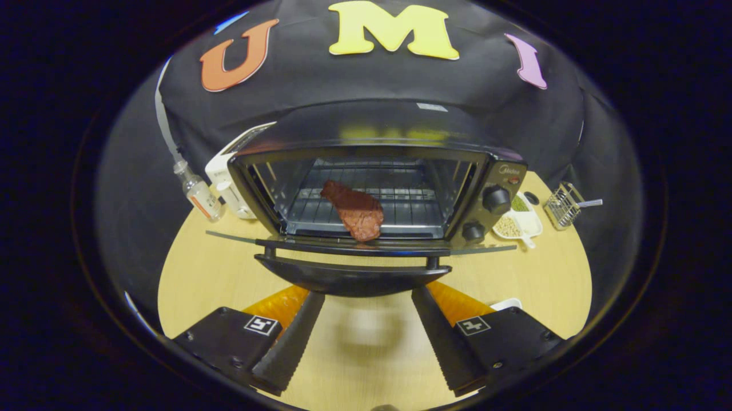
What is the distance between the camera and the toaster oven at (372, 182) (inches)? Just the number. 13.4
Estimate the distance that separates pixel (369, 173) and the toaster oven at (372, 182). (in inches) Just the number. 1.5
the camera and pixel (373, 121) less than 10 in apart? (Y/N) Y
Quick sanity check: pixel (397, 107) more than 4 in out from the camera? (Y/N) Y
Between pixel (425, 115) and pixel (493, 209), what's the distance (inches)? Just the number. 6.7
